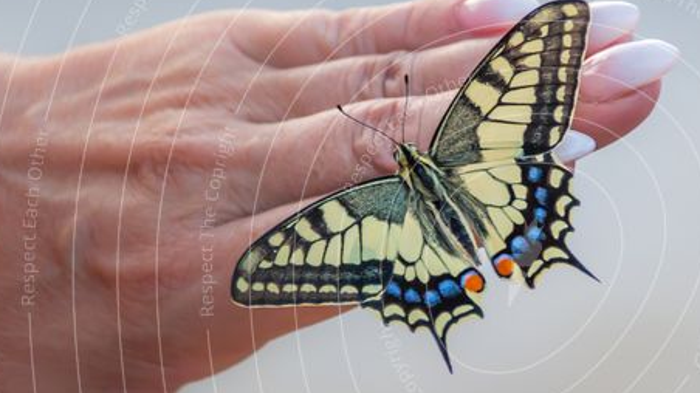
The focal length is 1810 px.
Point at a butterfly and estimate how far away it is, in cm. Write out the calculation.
Position in the image: (445, 197)
Opposite edges: (247, 305), (587, 33)
Apparent size = √((587 - 247)² + (305 - 33)²) = 435 px
Real size ≈ 7.8 cm
Depth = focal length × real size / apparent size = 1810 × 7.8 / 435 = 32.5 cm
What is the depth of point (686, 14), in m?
0.351
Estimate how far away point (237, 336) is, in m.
0.343
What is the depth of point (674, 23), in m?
0.349
